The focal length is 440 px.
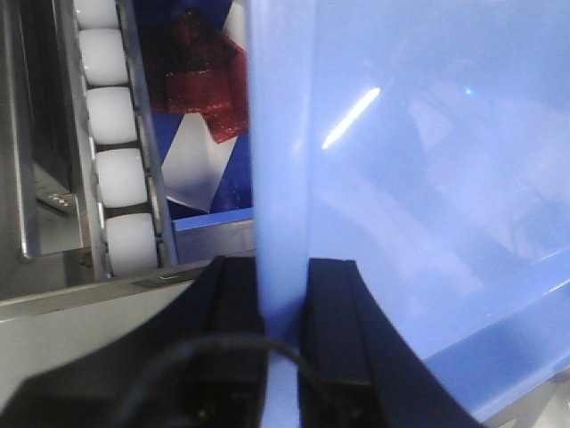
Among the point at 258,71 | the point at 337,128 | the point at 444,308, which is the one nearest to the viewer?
the point at 258,71

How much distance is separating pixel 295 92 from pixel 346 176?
0.078 m

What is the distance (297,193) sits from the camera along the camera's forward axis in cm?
9.2

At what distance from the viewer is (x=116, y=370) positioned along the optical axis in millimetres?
65

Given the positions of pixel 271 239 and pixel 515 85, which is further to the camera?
pixel 515 85

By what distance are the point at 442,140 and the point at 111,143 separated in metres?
0.172

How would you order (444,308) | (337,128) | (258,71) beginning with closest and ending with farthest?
(258,71) → (337,128) → (444,308)

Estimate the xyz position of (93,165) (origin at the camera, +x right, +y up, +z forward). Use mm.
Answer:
(-98, 16, 241)

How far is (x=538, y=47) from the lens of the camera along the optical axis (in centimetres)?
18.0

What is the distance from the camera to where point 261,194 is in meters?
0.092

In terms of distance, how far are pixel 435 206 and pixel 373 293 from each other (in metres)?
0.045

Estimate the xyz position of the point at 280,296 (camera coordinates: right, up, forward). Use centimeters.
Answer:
(0.1, -2.2, 9.7)

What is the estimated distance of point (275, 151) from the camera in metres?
0.088

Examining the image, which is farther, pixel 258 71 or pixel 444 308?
pixel 444 308

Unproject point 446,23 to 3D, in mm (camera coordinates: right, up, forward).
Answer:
(60, 60, 155)

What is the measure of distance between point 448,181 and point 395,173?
1.20 inches

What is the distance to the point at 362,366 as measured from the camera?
2.85 inches

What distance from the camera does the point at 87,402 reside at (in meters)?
0.057

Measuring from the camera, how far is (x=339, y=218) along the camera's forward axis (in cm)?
16.0

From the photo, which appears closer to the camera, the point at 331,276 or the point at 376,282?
the point at 331,276

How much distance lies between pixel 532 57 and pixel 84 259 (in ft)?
0.763

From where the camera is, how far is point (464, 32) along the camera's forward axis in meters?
0.161

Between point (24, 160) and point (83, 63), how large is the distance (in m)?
0.063
